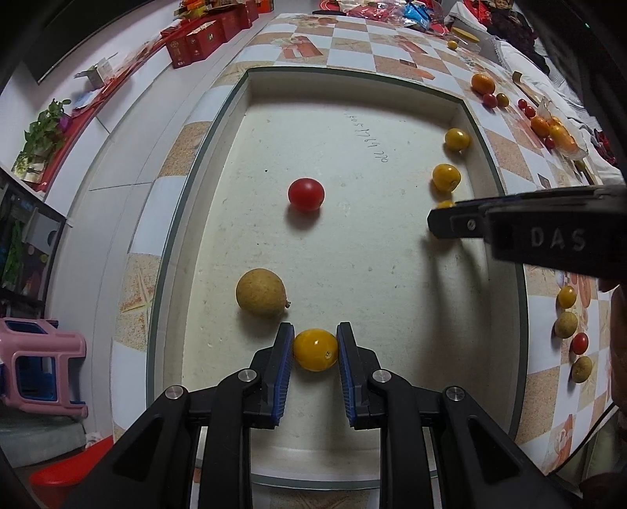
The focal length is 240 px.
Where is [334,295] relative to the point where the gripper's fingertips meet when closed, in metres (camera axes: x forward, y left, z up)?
(0.005, -0.011, 0.019)

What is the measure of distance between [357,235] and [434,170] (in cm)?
8.0

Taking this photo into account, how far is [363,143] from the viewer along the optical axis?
0.170m

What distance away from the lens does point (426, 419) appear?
0.208 feet

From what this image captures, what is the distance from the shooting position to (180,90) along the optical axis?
3.371 feet

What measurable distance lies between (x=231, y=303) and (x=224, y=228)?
0.049 m

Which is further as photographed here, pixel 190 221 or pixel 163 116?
pixel 163 116

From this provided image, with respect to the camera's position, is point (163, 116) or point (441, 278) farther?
point (163, 116)

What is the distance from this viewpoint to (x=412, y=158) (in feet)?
0.552

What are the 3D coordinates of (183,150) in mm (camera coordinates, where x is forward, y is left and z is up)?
(167, 114, 100)

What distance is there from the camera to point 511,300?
118 mm

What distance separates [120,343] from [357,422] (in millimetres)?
159

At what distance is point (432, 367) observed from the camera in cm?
12.5

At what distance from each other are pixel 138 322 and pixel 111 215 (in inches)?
42.06

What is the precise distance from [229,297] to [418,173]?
0.526ft

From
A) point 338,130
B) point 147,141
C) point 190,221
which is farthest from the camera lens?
point 147,141

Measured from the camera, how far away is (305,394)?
120mm

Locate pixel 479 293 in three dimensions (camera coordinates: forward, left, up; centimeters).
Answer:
(14.0, -11.4, -1.8)

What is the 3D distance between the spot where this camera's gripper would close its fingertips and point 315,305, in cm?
1.4

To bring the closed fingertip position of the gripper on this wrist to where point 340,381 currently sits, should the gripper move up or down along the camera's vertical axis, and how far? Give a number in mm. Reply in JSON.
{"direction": "down", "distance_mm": 28}

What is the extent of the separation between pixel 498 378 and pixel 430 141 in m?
0.197

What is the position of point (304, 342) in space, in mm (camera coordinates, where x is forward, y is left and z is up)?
(112, 6, -36)

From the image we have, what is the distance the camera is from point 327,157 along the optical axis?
16.4cm

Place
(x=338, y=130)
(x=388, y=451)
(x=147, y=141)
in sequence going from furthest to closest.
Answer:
(x=147, y=141)
(x=338, y=130)
(x=388, y=451)

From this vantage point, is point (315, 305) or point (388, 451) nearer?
point (388, 451)

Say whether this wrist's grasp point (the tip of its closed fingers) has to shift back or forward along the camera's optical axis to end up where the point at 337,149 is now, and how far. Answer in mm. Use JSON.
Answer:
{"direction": "forward", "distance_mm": 37}

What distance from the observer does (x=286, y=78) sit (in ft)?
0.556
